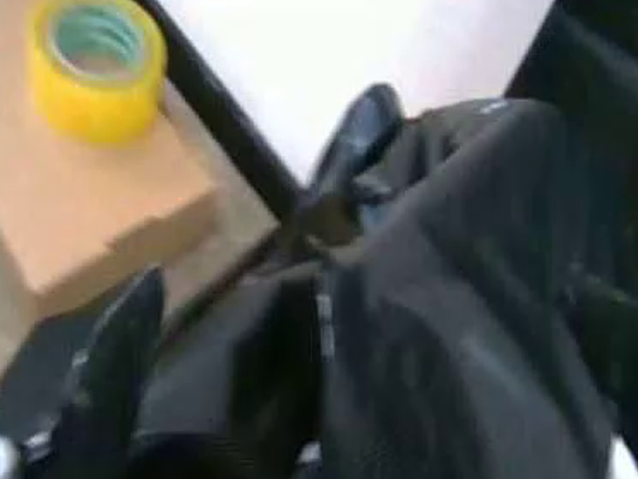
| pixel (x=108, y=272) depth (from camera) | 47 cm |
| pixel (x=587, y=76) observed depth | 32 cm |
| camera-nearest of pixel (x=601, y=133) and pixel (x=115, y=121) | Pixel (x=601, y=133) |
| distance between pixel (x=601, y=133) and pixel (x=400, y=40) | 18 cm |
